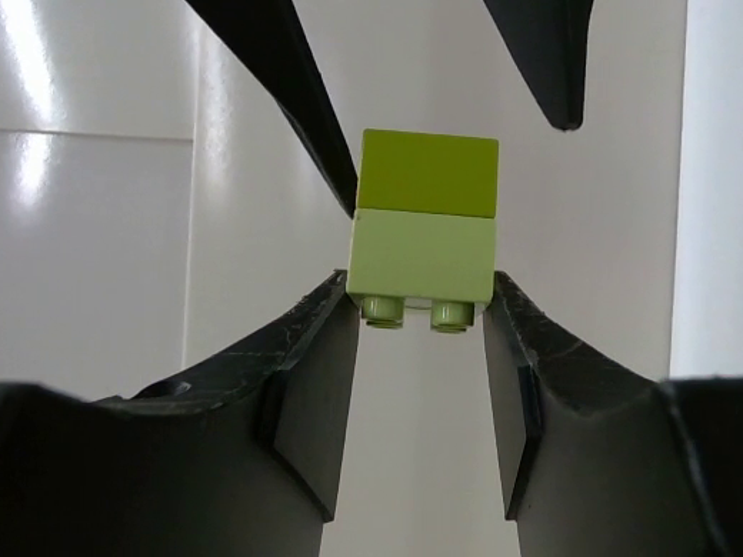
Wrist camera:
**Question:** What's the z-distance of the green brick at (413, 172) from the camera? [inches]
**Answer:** 4.9

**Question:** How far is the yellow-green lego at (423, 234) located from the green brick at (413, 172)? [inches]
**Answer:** 0.6

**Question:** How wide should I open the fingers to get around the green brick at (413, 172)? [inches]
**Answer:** 0.7

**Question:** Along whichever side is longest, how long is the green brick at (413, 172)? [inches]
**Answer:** 1.2

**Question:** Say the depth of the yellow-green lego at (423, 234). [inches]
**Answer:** 4.8

